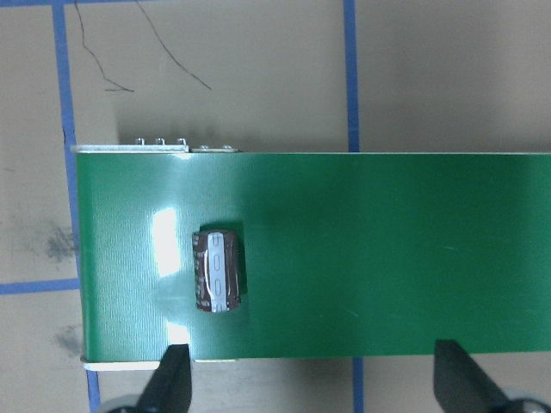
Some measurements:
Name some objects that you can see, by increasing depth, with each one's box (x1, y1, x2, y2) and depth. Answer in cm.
- black cylindrical can: [193, 230, 240, 312], 27.9 cm
- green rectangular board: [77, 153, 551, 362], 29.5 cm

